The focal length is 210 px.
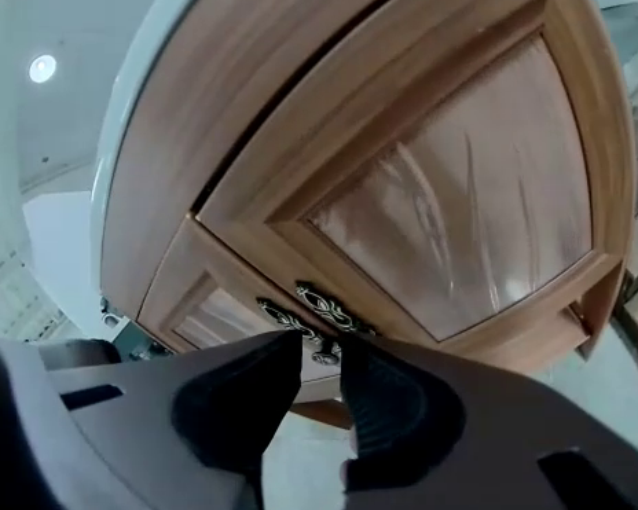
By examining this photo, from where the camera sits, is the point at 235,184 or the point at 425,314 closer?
the point at 235,184

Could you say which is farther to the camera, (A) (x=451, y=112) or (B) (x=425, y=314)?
(B) (x=425, y=314)

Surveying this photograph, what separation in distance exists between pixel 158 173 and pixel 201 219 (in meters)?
0.042

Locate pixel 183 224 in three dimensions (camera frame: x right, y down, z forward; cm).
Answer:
(-9.5, -1.9, 12.9)

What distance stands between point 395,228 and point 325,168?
5.3 centimetres

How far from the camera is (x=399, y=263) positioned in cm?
12.8

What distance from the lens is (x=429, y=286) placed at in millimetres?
138

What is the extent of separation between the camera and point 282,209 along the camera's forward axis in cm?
11.2

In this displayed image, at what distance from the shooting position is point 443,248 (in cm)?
11.7

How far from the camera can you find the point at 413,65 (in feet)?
0.202

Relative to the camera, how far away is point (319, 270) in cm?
13.6

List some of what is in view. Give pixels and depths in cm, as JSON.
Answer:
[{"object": "handles", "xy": [321, 304], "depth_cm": 15.1}]

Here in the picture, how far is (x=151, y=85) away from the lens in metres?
0.075

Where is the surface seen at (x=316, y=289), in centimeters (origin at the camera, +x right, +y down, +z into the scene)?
(-0.1, 2.4, 14.6)

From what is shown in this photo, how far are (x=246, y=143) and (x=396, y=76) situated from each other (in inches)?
3.07

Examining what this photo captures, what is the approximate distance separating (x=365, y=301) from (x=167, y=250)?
0.533 feet

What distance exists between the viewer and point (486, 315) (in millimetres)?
156
